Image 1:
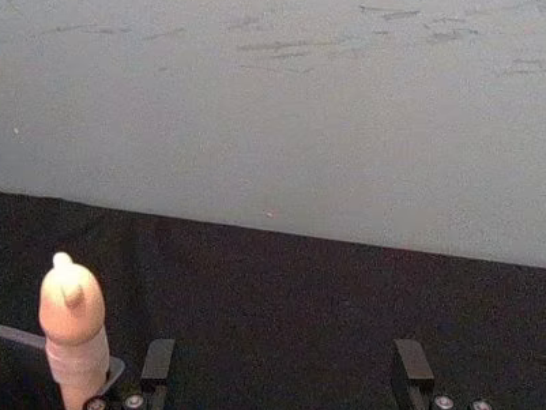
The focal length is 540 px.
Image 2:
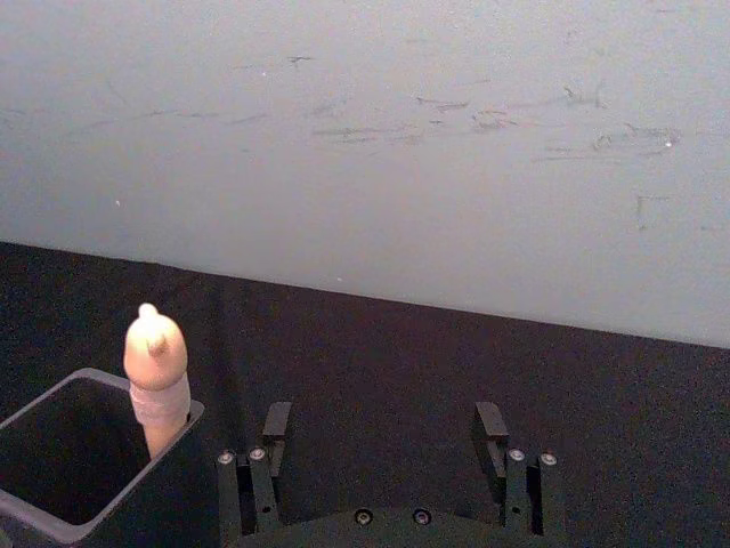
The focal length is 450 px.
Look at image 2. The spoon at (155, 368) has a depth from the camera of 13.7 centimeters.
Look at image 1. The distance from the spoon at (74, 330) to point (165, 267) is 27.8 centimeters.
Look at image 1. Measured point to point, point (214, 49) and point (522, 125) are 23.2 centimeters apart.
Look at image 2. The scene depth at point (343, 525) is 9.7 centimeters.
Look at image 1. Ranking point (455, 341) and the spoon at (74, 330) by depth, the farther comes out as point (455, 341).
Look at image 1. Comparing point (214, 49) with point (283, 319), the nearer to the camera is point (283, 319).
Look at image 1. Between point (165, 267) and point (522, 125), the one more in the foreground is point (522, 125).
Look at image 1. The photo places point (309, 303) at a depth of 37.6 centimeters.
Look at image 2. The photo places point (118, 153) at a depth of 49.9 centimeters.
